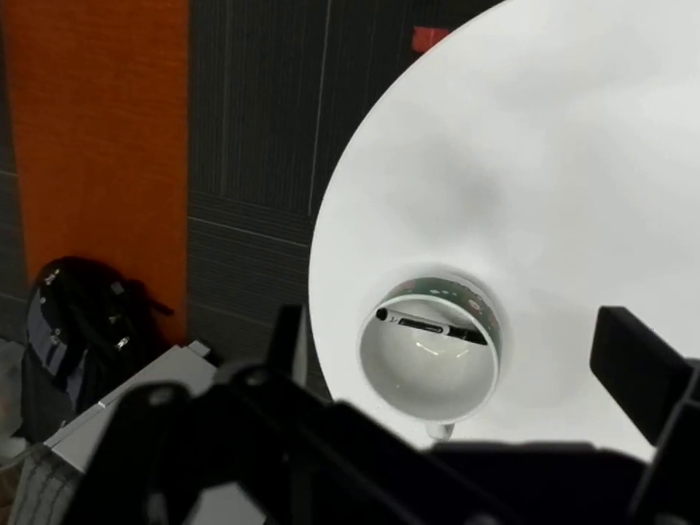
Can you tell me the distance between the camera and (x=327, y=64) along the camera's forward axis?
1.195 m

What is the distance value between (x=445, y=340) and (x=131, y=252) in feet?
4.152

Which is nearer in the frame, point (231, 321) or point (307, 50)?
point (307, 50)

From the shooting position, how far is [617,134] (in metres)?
0.420

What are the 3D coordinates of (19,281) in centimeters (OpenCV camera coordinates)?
(-108.0, 6.1, 174.4)

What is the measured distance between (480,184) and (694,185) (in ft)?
0.526

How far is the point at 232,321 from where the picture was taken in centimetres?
150.2

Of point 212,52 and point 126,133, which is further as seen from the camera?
point 126,133

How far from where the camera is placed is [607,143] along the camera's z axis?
0.424 metres

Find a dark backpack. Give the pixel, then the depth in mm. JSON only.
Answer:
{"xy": [84, 335], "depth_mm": 1486}

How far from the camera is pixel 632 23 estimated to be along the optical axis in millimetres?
391

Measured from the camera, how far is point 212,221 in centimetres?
142.1

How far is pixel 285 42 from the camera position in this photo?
1212 mm

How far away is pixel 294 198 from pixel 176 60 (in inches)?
17.58

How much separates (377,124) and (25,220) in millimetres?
1558

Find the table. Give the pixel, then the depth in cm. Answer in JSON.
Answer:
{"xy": [576, 181], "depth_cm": 44.0}

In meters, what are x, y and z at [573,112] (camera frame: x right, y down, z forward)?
(0.177, -0.119, 0.425)

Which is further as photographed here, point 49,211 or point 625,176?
point 49,211

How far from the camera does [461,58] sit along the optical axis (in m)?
0.438

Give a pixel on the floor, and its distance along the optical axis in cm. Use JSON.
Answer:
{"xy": [251, 132], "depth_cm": 130.5}

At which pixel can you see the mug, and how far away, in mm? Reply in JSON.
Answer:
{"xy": [430, 371], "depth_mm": 508}
